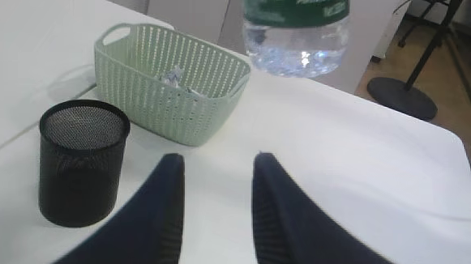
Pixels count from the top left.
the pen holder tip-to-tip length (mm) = 131
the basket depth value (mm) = 518
